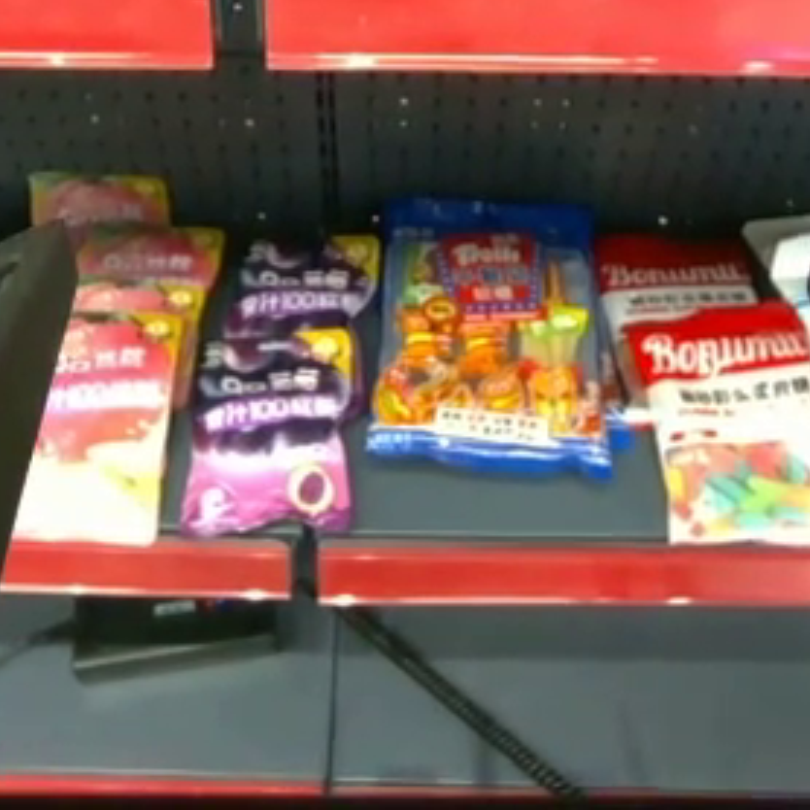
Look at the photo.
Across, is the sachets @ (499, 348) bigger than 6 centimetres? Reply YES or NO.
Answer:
YES
